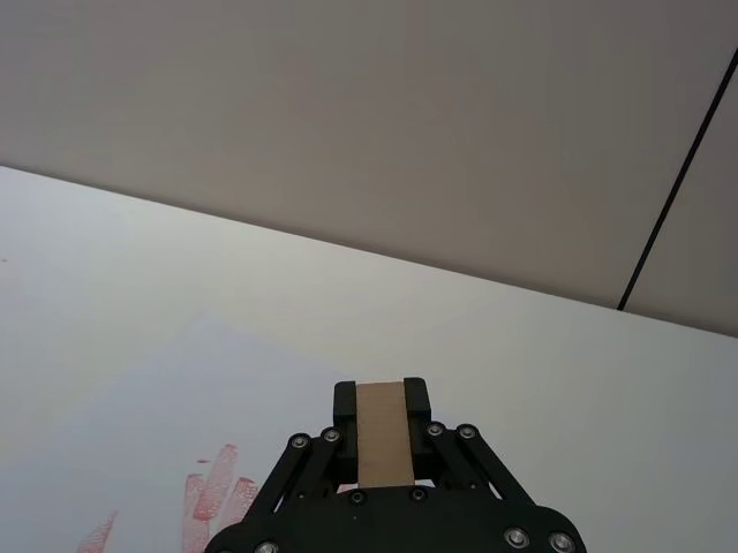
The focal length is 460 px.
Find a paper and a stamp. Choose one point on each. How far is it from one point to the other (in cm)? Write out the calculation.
Paper: at (173, 391), depth ~ 28.6 cm
Stamp: at (383, 445), depth ~ 14.4 cm
Gap across the image ~ 12.9 cm
Depth gap = 28.6 - 14.4 = 14.2 cm
Distance = sqrt(gap across the image**2 + depth gap**2) = sqrt(12.9**2 + 14.2**2) = 19.2 cm
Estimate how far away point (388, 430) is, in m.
0.147
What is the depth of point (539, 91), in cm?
31.3
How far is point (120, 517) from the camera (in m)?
0.224
